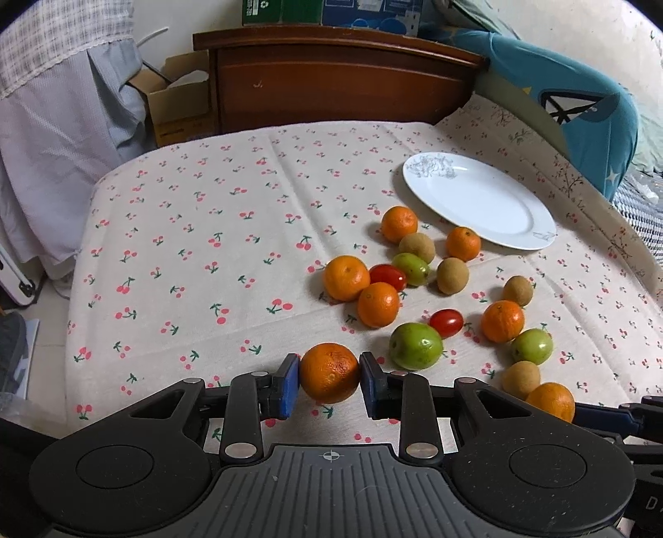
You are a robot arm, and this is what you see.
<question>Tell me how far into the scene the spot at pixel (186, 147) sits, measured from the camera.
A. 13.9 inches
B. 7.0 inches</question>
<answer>A.</answer>
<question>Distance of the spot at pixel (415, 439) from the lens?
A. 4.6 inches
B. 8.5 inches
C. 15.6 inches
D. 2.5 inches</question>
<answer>D.</answer>
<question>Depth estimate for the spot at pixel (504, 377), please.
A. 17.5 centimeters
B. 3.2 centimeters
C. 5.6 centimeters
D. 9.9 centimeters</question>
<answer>A.</answer>
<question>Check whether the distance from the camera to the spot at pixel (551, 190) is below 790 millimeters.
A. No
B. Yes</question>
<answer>B.</answer>
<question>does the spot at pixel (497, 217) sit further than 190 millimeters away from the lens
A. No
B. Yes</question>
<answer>B.</answer>
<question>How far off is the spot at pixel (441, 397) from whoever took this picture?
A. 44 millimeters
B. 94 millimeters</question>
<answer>B.</answer>
